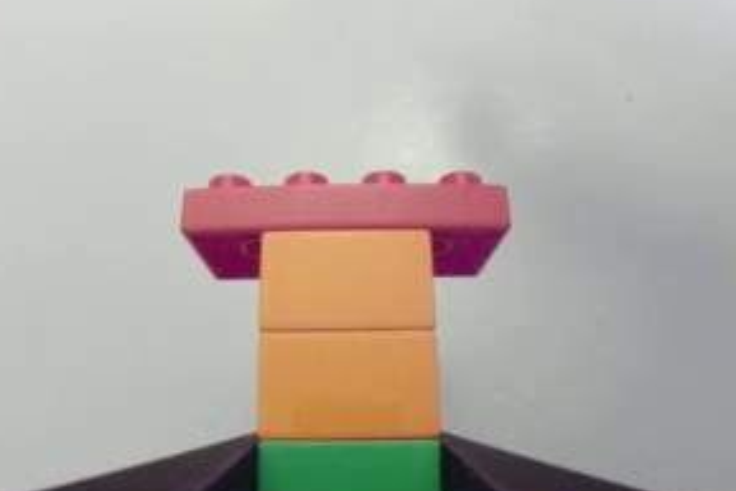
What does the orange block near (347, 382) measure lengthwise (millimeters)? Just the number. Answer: 32
